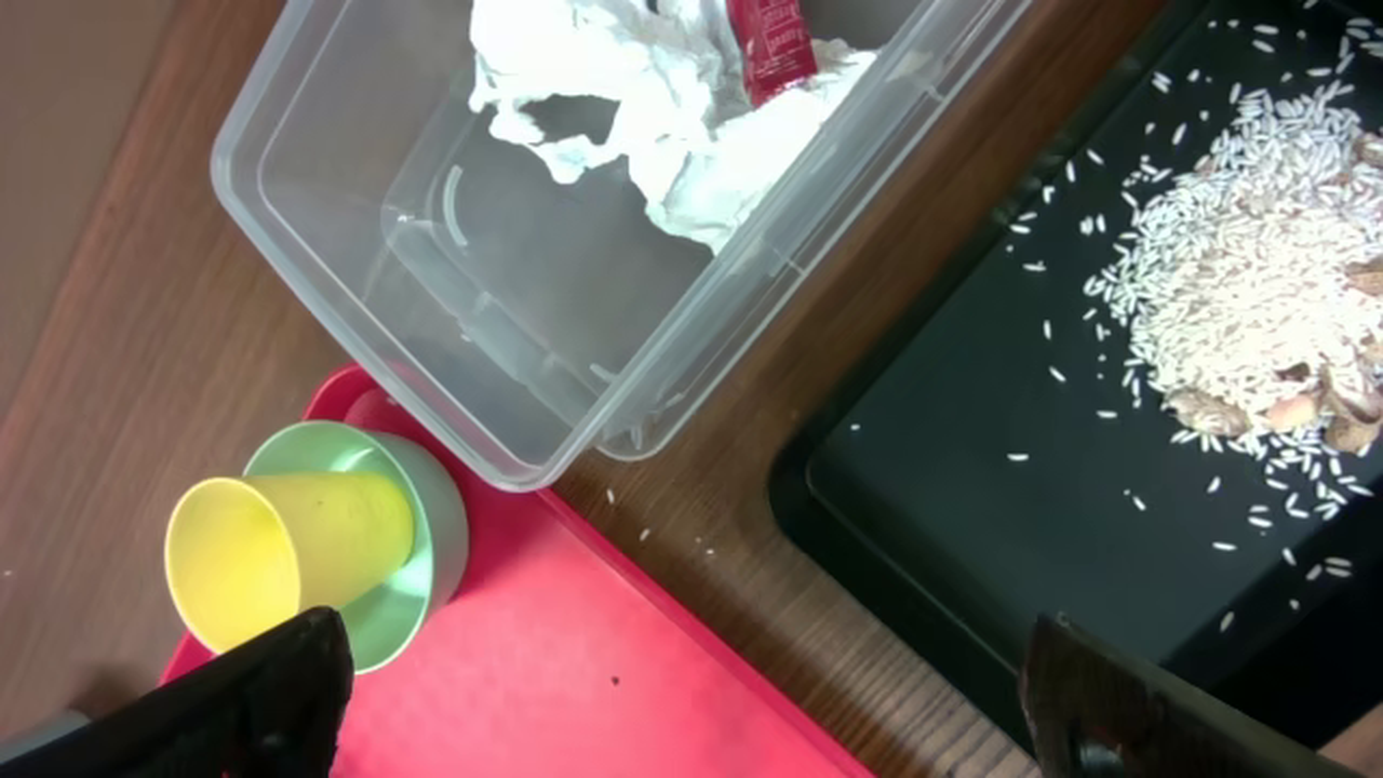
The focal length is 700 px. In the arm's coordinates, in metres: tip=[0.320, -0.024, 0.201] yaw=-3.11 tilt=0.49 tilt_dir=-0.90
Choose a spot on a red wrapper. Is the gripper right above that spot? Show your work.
Red wrapper: at (781, 72)
Where the gripper would land: (837, 453)
Error right in the image ≈ -0.018 m
Error up in the image ≈ 0.144 m
Image right, in the arm's axes = (cos(yaw), sin(yaw)) = (cos(-3.11), sin(-3.11)) = (-1.000, -0.032)
Image up, in the arm's axes = (-sin(yaw), cos(yaw)) = (0.032, -1.000)
Move = error right × image right + error up × image up = -0.018 × (-1.000, -0.032) + 0.144 × (0.032, -1.000) = (0.023, -0.143) m
Goal = tip + move = (0.320, -0.024) + (0.023, -0.143) = (0.343, -0.167) m
Distance to move = √(0.023² + (-0.143)²) = 0.145 m
Lined up (within 0.02 m)? 0.145 ≥ 0.02, so no
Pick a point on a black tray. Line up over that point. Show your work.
Black tray: at (973, 541)
Where the gripper would land: (837, 453)
Error right in the image ≈ 0.054 m
Error up in the image ≈ -0.033 m
Image right, in the arm's axes = (cos(yaw), sin(yaw)) = (cos(-3.11), sin(-3.11)) = (-1.000, -0.032)
Image up, in the arm's axes = (-sin(yaw), cos(yaw)) = (0.032, -1.000)
Move = error right × image right + error up × image up = 0.054 × (-1.000, -0.032) + (-0.033) × (0.032, -1.000) = (-0.055, 0.031) m
Goal = tip + move = (0.320, -0.024) + (-0.055, 0.031) = (0.265, 0.007) m
Distance to move = √((-0.055)² + 0.031²) = 0.063 m
Lined up before the move (within 0.02 m)? 0.063 ≥ 0.02, so no
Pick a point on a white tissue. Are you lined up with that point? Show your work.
White tissue: at (608, 50)
Where the gripper would land: (837, 453)
Error right in the image ≈ -0.078 m
Error up in the image ≈ 0.151 m
Image right, in the arm's axes = (cos(yaw), sin(yaw)) = (cos(-3.11), sin(-3.11)) = (-1.000, -0.032)
Image up, in the arm's axes = (-sin(yaw), cos(yaw)) = (0.032, -1.000)
Move = error right × image right + error up × image up = -0.078 × (-1.000, -0.032) + 0.151 × (0.032, -1.000) = (0.083, -0.149) m
Goal = tip + move = (0.320, -0.024) + (0.083, -0.149) = (0.403, -0.173) m
Distance to move = √(0.083² + (-0.149)²) = 0.171 m
Lined up (within 0.02 m)? 0.171 ≥ 0.02, so no
